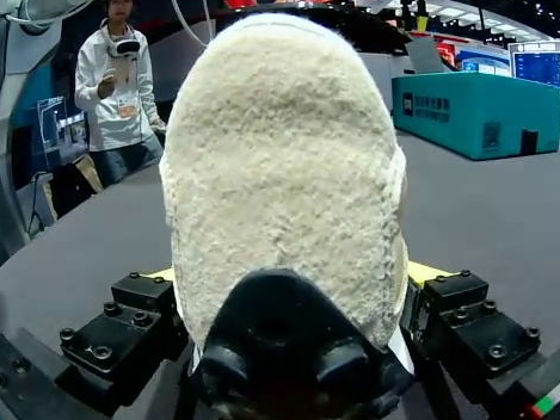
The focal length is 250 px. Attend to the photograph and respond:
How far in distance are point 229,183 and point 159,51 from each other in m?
2.944

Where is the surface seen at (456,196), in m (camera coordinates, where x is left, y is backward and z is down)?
(-0.183, -0.218, -0.008)

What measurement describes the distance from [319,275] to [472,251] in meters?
0.153

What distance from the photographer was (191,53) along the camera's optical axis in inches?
82.83

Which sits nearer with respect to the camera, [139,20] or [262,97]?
[262,97]

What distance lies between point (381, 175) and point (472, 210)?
19.9 centimetres

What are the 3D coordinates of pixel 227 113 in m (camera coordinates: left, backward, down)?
(0.013, -0.057, -0.023)

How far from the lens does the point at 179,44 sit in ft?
6.805

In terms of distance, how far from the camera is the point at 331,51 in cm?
5.4

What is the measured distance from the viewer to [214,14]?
2023mm

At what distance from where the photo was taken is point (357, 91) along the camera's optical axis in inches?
2.20

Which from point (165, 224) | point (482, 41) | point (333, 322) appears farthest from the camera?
point (482, 41)

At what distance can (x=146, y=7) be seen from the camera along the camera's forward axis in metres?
2.134

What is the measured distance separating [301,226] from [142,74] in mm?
1463

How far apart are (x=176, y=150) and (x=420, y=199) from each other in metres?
0.234

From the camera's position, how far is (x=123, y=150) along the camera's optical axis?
107.9 cm

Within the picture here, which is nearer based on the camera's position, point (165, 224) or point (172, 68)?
point (165, 224)

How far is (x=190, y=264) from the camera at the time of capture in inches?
2.48

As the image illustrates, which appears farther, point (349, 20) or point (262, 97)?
point (349, 20)

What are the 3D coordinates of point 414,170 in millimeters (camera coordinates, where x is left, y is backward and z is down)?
(-181, -303, -50)

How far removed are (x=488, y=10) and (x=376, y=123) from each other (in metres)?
6.556

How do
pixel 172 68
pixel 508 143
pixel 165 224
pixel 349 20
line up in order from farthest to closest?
pixel 172 68 → pixel 349 20 → pixel 508 143 → pixel 165 224

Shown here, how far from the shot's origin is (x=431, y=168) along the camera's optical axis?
298 millimetres
